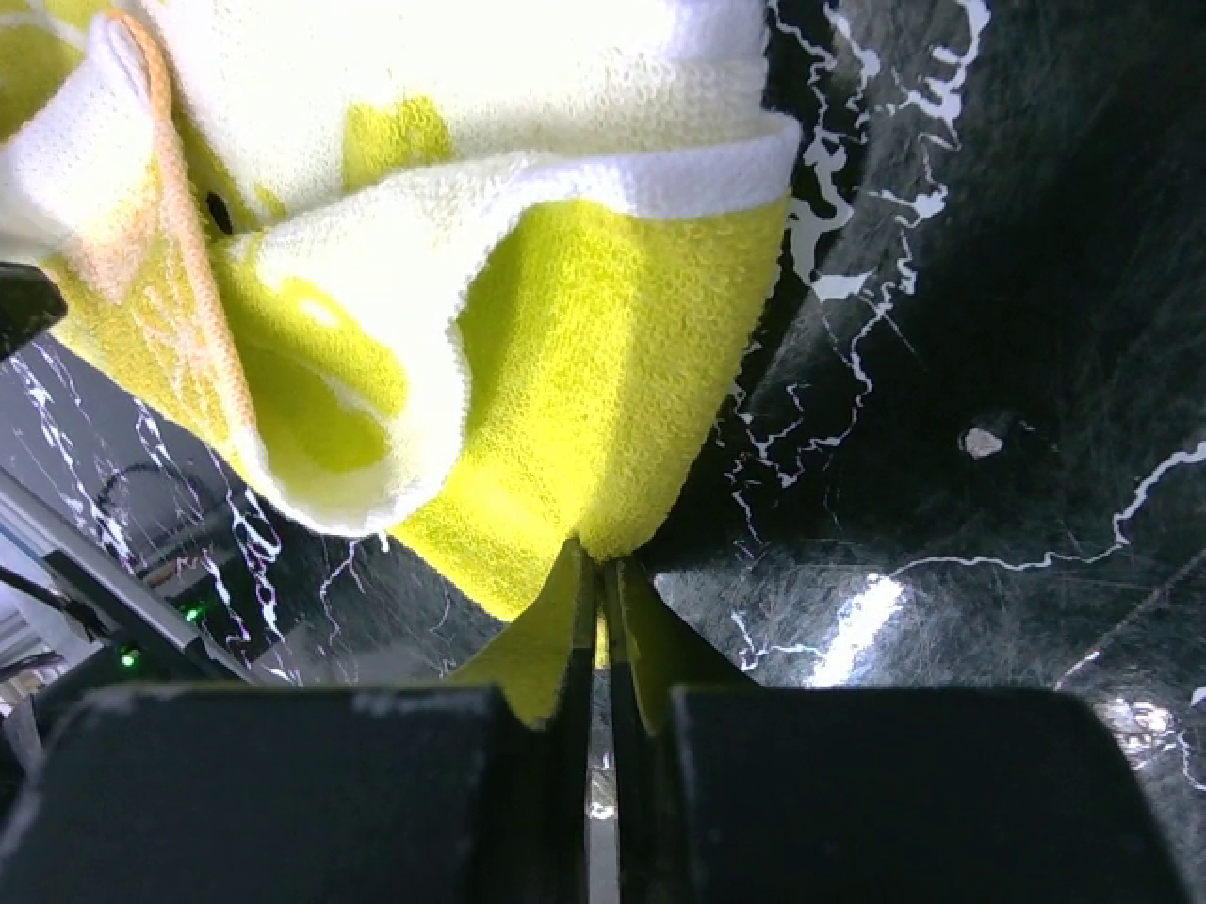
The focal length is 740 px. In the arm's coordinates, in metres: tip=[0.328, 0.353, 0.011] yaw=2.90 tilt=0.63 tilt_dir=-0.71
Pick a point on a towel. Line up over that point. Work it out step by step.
Towel: pixel (428, 255)
Spot straight below the gripper: (610, 546)
Error right in the picture ≈ -0.011 m
Error up in the picture ≈ 0.066 m
Picture right, in the arm's axes = (cos(yaw), sin(yaw)) = (cos(2.90), sin(2.90)) = (-0.971, 0.239)
Picture up, in the arm's axes = (-sin(yaw), cos(yaw)) = (-0.239, -0.971)
Move = error right · picture right + error up · picture up = -0.011 · (-0.971, 0.239) + 0.066 · (-0.239, -0.971) = (-0.005, -0.067) m
New position = tip + move = (0.328, 0.353) + (-0.005, -0.067) = (0.323, 0.286) m
Length of the move = √((-0.005)² + (-0.067)²) = 0.067 m
Lined up already (within 0.02 m)? 0.067 ≥ 0.02, so no
